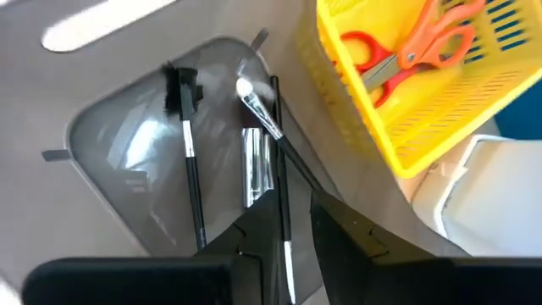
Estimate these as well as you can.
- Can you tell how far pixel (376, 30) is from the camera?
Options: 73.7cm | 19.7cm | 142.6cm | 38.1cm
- 19.7cm
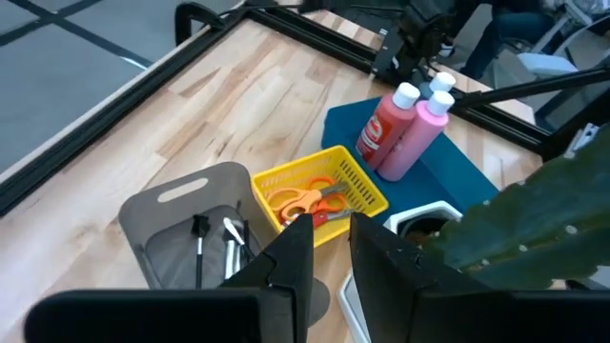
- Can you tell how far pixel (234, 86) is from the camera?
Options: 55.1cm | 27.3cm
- 55.1cm
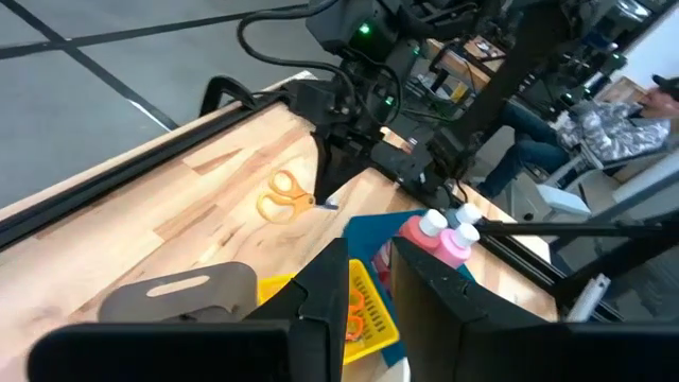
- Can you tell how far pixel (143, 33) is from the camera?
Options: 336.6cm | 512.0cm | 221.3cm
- 221.3cm
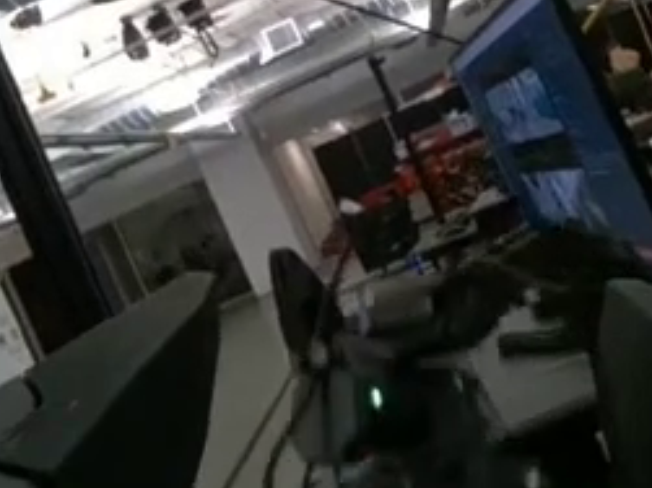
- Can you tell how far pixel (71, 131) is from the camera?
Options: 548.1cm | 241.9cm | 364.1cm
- 548.1cm
